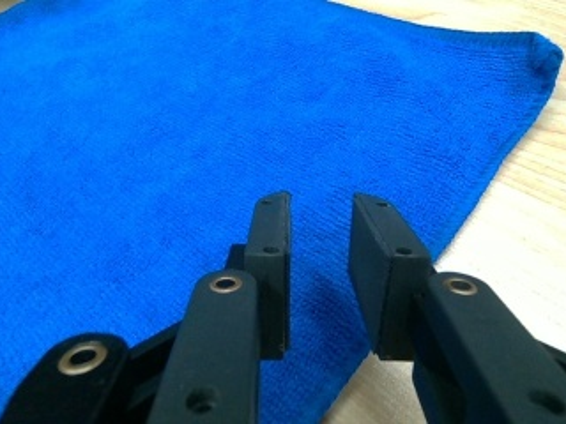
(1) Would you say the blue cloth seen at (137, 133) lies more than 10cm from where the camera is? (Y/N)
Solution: Y
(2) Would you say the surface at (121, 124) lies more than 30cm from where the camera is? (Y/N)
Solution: N
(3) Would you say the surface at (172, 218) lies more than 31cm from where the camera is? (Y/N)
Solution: N
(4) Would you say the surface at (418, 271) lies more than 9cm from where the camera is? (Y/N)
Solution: N
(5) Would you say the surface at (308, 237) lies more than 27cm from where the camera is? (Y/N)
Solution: N
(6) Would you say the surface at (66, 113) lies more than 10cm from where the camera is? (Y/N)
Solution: Y
